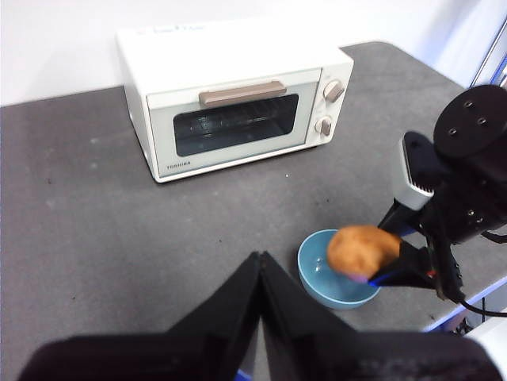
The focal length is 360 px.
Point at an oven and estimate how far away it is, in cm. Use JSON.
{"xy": [229, 95], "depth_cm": 52.5}
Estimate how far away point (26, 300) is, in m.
0.483
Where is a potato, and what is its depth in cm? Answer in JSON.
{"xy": [362, 248], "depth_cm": 41.9}
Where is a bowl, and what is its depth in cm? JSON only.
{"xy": [326, 279], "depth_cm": 53.2}
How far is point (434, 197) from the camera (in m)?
0.365
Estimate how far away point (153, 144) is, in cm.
56.1
